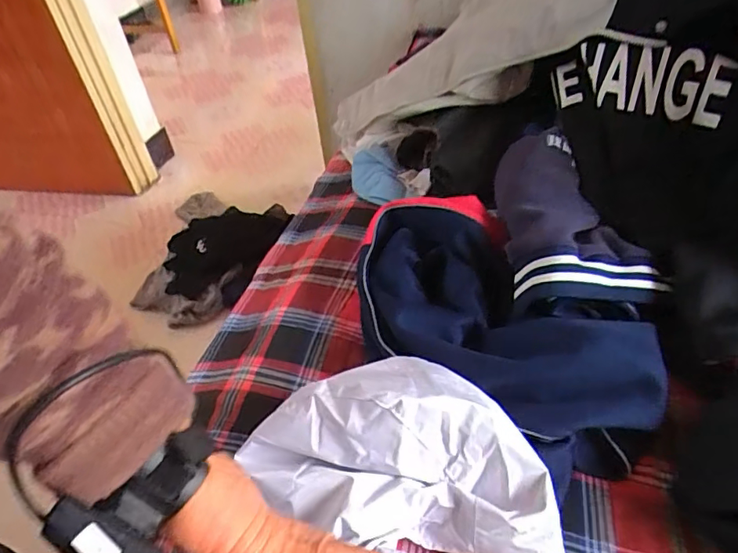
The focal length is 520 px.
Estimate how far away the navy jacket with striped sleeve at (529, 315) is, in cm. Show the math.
Endpoints: (420, 196), (621, 479)
Physical span ~ 36.6 cm
Span in the image = sqrt((621 - 420)**2 + (479 - 196)**2) = 347 px
Distance from the camera = focal length * physical span / span in the image = 520 * 36.6 / 347 = 54.8 cm
